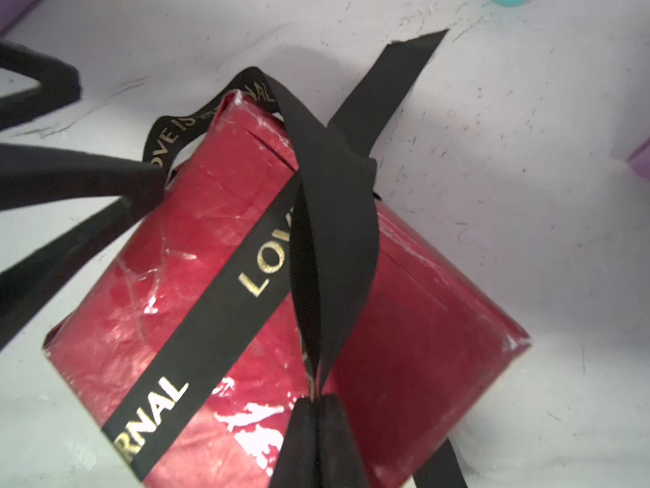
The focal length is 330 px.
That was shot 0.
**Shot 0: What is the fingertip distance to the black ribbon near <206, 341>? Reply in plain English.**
The black ribbon near <206, 341> sits 51 mm from the gripper's fingertips.

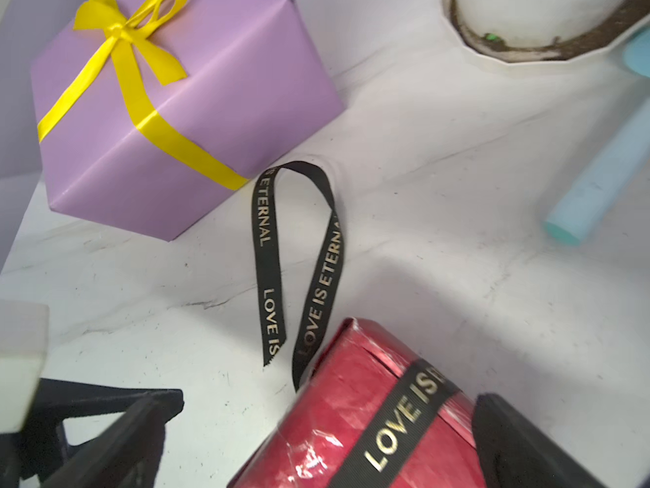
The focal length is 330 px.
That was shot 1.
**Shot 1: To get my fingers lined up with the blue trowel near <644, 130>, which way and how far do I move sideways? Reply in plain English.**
The side-to-side move that centers the gripper on the blue trowel near <644, 130> is 213 mm to the right.

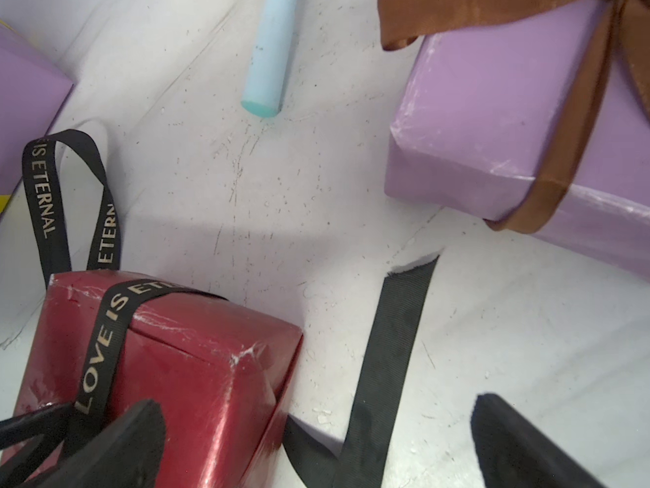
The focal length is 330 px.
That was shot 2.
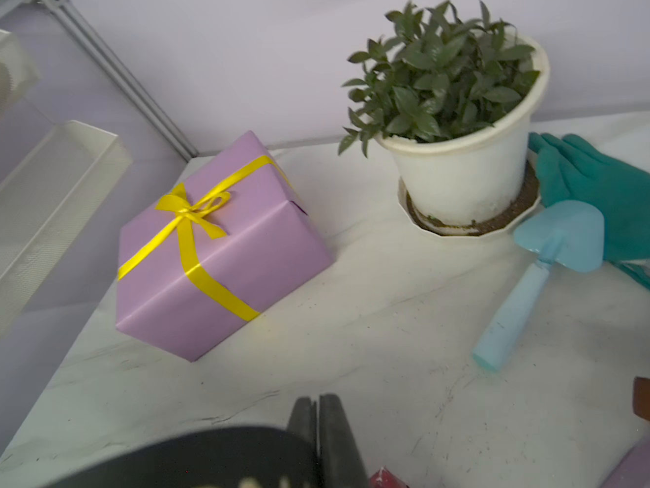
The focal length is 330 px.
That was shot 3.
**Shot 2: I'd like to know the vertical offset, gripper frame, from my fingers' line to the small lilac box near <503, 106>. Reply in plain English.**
In the wrist camera image, the vertical offset of the small lilac box near <503, 106> from the gripper's pointing line is 71 mm up.

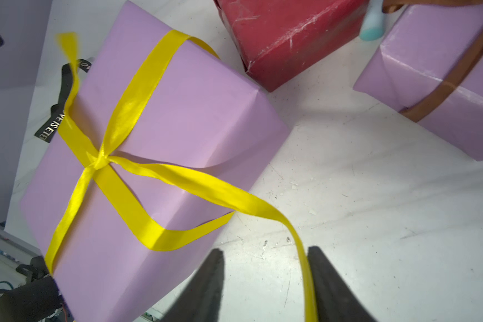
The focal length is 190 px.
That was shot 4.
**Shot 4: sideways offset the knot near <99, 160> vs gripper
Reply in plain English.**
To be in line with the knot near <99, 160>, the fingertips should slide 138 mm to the left.

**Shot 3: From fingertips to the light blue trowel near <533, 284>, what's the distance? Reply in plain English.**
The distance separating the light blue trowel near <533, 284> from the fingertips is 294 mm.

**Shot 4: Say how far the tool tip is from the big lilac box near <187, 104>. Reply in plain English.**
From the end effector fingertips to the big lilac box near <187, 104> it is 113 mm.

